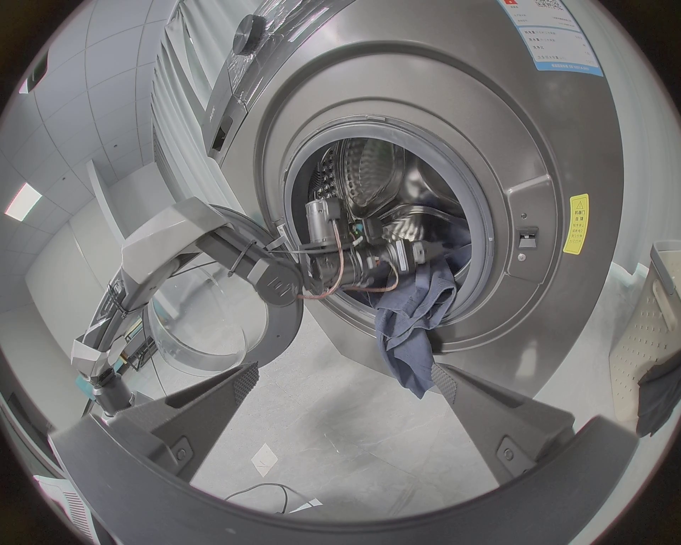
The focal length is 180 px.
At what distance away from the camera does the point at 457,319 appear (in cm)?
23.4

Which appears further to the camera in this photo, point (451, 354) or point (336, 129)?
point (451, 354)

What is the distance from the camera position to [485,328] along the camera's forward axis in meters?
0.209

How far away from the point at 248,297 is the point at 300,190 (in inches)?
9.95

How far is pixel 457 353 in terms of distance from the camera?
0.267 m

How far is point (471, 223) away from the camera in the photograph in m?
0.149

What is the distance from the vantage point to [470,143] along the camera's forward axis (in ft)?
0.370

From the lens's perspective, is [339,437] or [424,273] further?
[339,437]

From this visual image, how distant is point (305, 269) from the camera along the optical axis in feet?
0.754

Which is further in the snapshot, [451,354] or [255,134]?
[451,354]

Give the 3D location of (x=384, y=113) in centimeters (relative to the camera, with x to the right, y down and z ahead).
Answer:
(4.0, -14.6, 13.5)

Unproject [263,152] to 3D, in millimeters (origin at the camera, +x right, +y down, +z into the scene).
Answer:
(-124, -192, 249)

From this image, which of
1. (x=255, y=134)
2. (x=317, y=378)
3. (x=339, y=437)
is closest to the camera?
(x=255, y=134)

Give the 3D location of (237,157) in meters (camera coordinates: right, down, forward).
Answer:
(-0.192, -0.213, 0.279)

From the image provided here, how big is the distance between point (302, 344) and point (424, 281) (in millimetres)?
727

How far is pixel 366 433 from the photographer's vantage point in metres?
0.405

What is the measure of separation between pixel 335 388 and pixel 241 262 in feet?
1.845

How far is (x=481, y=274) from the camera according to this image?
0.560ft

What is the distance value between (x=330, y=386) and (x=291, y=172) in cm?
64.7

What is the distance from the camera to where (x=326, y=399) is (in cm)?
54.4

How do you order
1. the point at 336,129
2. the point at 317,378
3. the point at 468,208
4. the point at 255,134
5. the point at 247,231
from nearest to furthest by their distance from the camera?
1. the point at 468,208
2. the point at 336,129
3. the point at 255,134
4. the point at 247,231
5. the point at 317,378

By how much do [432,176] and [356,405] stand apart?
666 millimetres

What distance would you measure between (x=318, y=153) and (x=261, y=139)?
0.105 meters
